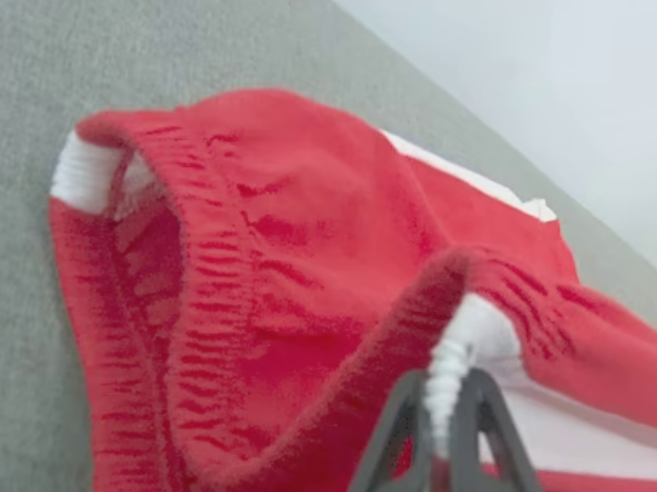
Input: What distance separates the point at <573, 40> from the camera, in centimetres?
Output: 64.3
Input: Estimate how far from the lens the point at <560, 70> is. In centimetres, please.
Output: 66.5
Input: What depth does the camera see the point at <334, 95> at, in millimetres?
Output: 342
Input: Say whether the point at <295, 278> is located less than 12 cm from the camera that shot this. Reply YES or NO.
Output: NO.
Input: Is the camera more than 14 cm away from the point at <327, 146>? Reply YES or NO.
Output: YES.
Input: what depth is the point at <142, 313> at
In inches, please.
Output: 7.6
